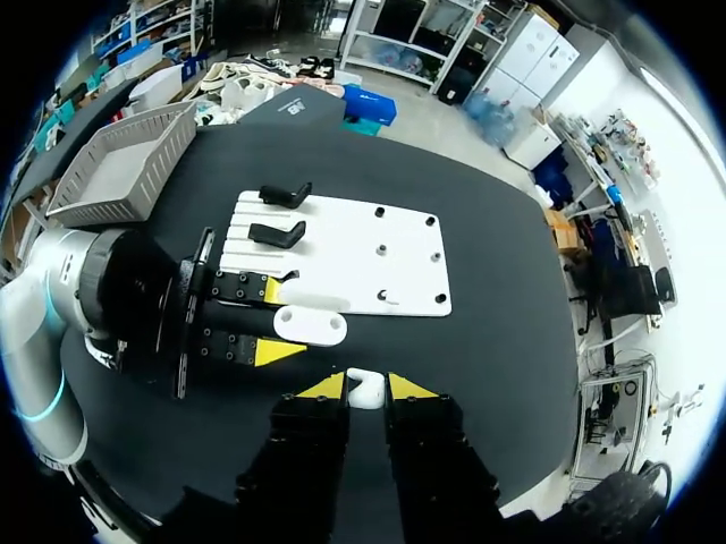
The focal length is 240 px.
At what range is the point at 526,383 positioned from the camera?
31.5 centimetres

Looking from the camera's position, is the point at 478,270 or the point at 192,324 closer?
the point at 192,324

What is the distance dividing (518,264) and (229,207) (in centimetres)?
50.2

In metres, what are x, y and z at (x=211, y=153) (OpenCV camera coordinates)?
(-0.273, -0.229, 0.305)

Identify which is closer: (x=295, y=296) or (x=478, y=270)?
(x=295, y=296)

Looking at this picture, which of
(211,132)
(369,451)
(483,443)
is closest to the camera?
(369,451)

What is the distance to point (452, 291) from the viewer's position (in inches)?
12.92

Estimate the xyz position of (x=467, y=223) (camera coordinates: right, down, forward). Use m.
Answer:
(0.176, -0.108, 0.386)

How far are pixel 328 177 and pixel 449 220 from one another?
210mm

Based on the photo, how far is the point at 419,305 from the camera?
11.80 inches

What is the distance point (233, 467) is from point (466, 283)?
40.3 cm

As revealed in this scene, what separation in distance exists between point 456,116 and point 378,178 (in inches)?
106.56

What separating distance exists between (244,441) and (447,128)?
262.2 cm

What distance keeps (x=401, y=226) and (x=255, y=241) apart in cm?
19.7

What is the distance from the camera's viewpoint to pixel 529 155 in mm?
1907

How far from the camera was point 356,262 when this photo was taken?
0.970 feet

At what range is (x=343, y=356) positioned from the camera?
0.262 meters

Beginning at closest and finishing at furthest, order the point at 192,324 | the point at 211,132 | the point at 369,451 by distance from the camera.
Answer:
the point at 192,324 < the point at 369,451 < the point at 211,132

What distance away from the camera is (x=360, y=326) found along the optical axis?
27.9 centimetres

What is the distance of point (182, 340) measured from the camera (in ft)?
0.420

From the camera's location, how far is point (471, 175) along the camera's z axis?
0.449 metres

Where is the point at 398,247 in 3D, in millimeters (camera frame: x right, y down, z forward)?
(42, -50, 318)

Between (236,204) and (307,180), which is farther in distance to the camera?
(307,180)
